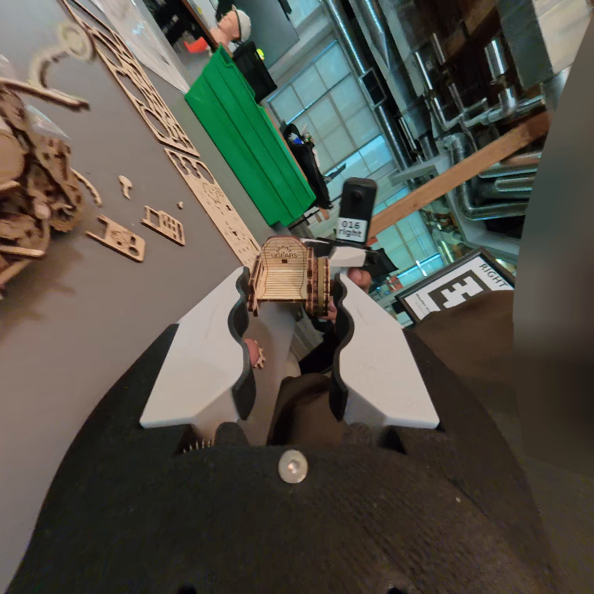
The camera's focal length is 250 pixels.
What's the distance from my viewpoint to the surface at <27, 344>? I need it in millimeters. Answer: about 99 millimeters
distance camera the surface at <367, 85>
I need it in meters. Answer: about 4.829 meters
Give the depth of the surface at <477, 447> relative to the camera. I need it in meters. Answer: about 0.057 meters
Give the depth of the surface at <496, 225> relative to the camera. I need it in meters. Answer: about 3.513 meters
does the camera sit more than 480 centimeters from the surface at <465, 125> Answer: no
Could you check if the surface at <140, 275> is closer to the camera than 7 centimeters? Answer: no
